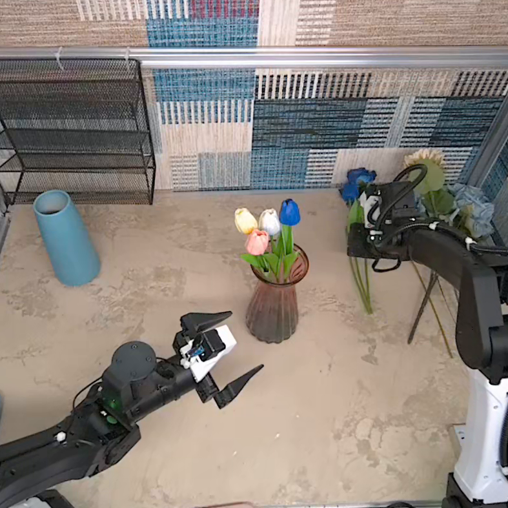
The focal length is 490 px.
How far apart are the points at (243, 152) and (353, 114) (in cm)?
27.2
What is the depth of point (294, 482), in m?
0.813
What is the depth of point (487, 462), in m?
0.632
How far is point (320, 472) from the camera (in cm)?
82.2
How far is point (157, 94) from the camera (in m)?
1.066
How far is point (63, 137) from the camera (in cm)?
113.6
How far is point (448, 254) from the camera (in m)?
0.685
